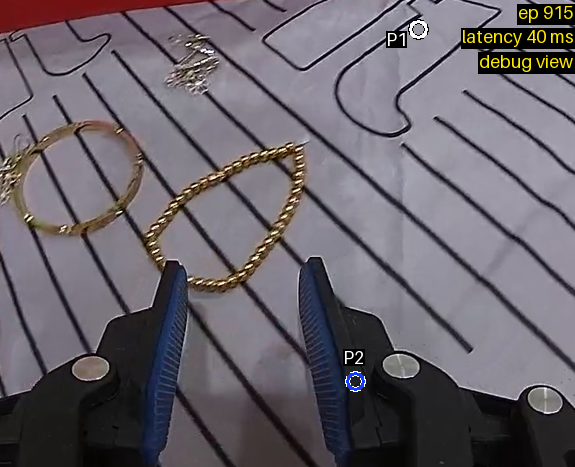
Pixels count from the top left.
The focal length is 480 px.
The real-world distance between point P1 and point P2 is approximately 17.1 cm.
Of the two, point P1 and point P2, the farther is point P1.
